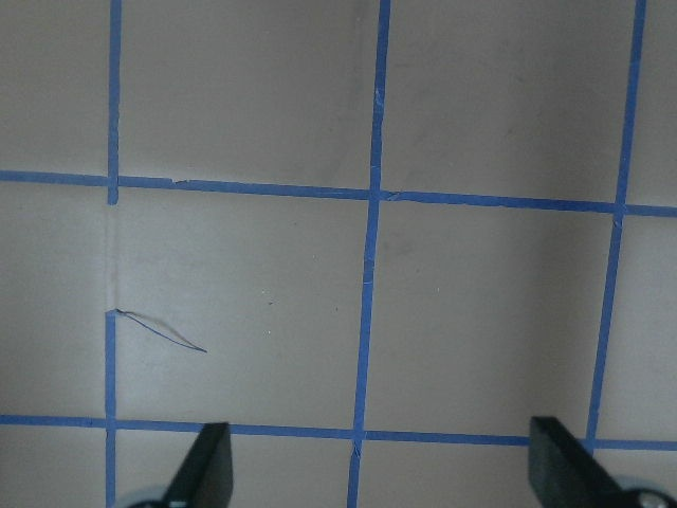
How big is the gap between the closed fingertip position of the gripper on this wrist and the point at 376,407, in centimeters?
34.6

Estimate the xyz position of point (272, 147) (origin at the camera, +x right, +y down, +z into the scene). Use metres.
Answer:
(-0.064, -0.099, 0.460)

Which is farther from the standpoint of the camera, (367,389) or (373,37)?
(367,389)

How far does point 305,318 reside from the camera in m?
0.480

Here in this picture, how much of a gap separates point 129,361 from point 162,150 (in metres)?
0.206

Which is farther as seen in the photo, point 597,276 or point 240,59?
point 597,276

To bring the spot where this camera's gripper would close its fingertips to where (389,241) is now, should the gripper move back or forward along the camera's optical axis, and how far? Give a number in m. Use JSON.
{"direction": "forward", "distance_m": 0.313}

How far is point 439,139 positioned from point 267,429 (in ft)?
1.081

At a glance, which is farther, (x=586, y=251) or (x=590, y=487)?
(x=586, y=251)

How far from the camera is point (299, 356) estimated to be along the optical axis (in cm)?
48.4

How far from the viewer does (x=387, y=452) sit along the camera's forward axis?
498 mm

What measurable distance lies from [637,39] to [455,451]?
43.3cm

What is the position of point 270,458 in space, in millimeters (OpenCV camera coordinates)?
(-71, 206, 496)

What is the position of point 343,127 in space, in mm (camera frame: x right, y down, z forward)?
(2, -118, 459)

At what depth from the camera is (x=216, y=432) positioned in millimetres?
137

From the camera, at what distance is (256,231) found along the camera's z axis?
1.538ft

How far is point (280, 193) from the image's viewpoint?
46.5 centimetres

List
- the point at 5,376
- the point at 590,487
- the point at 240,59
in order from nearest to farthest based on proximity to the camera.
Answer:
the point at 590,487 → the point at 240,59 → the point at 5,376

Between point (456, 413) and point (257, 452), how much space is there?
0.204m

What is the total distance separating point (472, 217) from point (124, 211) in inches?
13.00

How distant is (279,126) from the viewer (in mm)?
458

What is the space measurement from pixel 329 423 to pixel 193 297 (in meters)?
0.184

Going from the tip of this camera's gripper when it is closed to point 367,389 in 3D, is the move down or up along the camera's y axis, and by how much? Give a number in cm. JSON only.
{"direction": "down", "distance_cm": 7.8}

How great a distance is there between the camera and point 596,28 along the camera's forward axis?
453 millimetres

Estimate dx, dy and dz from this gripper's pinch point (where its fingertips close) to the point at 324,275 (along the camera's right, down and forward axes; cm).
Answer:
(-2.8, -3.7, 31.5)

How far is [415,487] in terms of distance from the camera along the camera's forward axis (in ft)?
1.649

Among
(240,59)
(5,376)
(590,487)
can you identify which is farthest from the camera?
(5,376)
